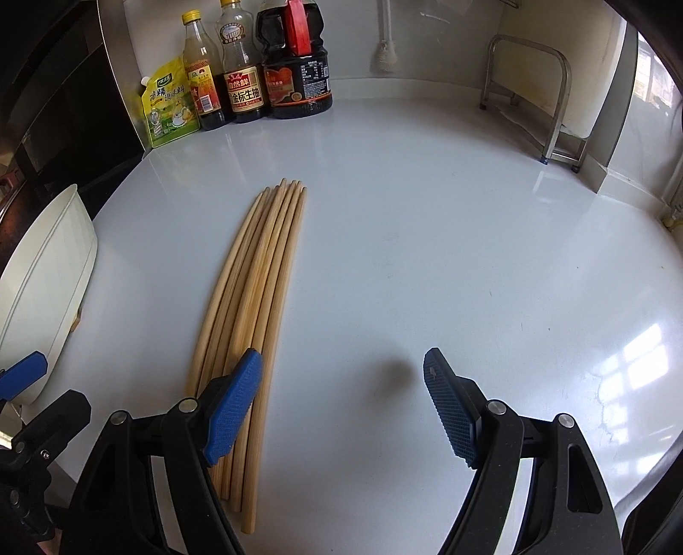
Pixel column 156, row 305 or pixel column 416, row 425, which one's closer? pixel column 416, row 425
Check: pixel column 322, row 125 nearer than 40 cm to camera? Write 1 for yes and 0 for no. 1
Is pixel column 483, row 103 more in the foreground than pixel column 431, row 149? Write 1 for yes and 0 for no. 0
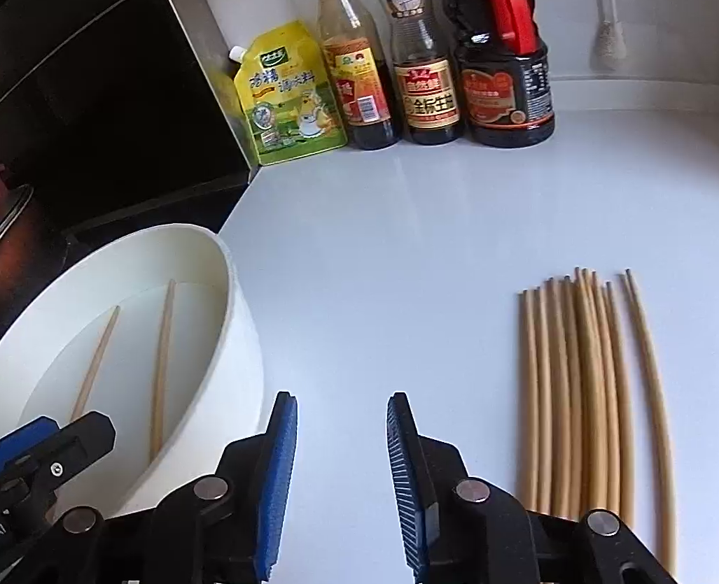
Pixel column 483, row 114 or pixel column 678, row 261, which one's closer? pixel column 678, row 261
Check: pixel column 359, row 164 nearer than 20 cm to camera? Write 1 for yes and 0 for no. 0
Is pixel column 596, row 320 more in the foreground than pixel column 394, row 200? Write 1 for yes and 0 for no. 1
